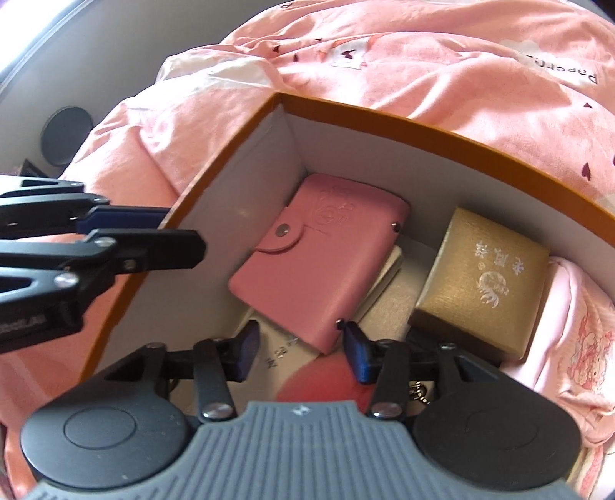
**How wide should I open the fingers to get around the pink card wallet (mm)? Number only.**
72

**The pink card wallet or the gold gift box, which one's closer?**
gold gift box

